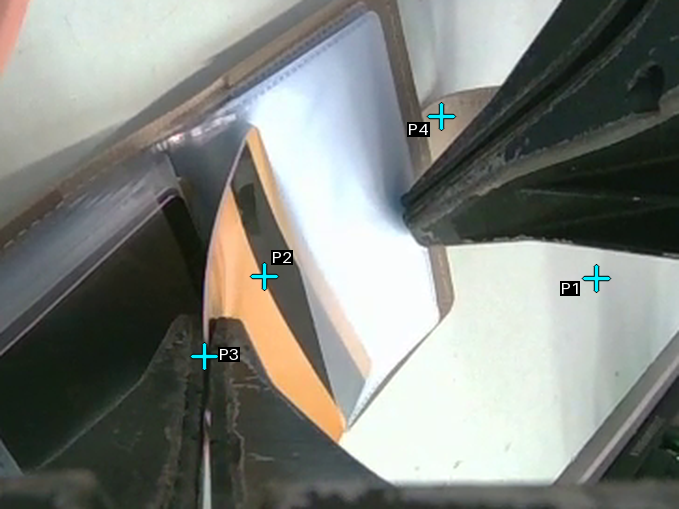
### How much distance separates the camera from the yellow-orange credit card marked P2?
0.170 m

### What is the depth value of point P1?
0.343 m

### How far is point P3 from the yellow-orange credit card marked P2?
0.050 m

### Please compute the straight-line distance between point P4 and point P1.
0.146 m

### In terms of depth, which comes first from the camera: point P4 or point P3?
Point P3

